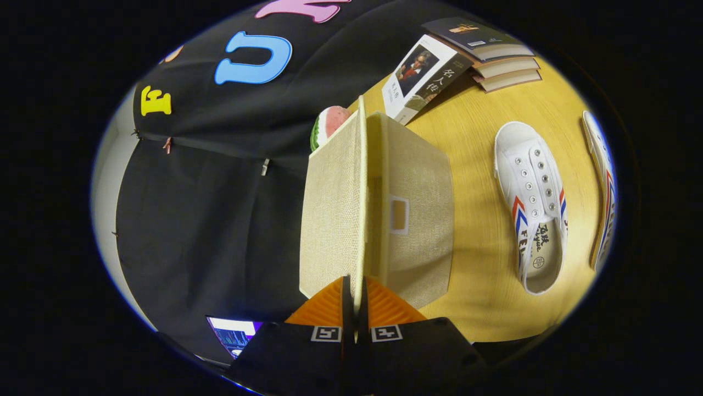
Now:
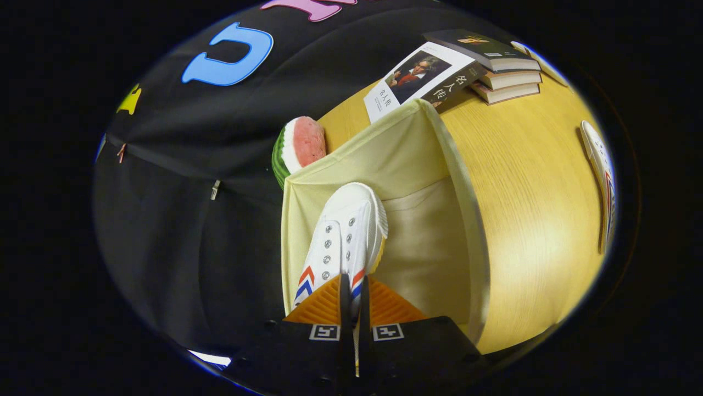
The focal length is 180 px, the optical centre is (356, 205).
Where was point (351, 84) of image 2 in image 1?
[375, 73]
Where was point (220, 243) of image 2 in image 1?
[269, 212]
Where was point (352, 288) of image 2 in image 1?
moved
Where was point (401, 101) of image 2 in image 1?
[404, 94]
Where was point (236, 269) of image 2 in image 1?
[282, 234]
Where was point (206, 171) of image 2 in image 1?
[256, 152]
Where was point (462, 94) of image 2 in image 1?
[462, 83]
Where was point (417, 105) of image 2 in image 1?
[382, 116]
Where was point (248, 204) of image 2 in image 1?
[295, 179]
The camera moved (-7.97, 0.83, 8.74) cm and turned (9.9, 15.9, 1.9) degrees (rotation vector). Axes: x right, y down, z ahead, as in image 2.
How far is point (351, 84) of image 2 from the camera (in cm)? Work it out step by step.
Same point in image 1: (375, 73)
Lens distortion: too large to triangulate
Depth by eye ≈ 49.8 cm
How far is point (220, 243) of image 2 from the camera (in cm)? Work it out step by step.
Same point in image 1: (269, 212)
Lens distortion: too large to triangulate
Depth by eye ≈ 65.3 cm
